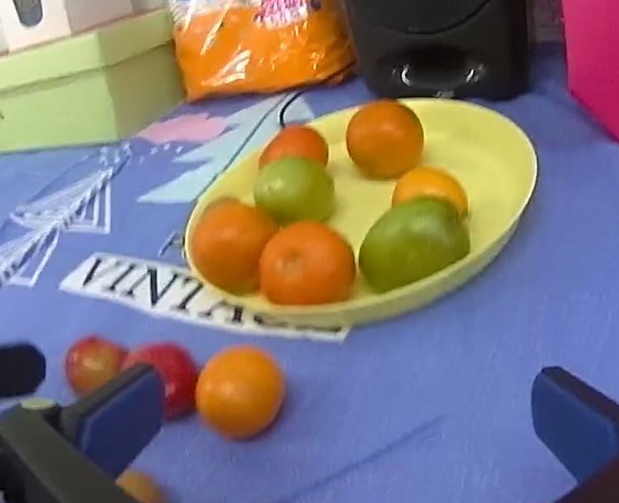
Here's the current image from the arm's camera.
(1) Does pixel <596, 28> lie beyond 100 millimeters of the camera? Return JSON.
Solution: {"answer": true}
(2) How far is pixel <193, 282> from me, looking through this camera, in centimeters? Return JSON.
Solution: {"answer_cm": 32.0}
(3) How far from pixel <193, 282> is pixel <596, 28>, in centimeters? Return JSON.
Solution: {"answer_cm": 24.2}
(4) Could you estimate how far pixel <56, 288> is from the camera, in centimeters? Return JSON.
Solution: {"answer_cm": 33.6}
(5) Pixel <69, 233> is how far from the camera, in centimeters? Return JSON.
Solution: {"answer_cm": 38.9}
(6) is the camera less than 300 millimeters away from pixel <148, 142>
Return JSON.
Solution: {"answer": false}
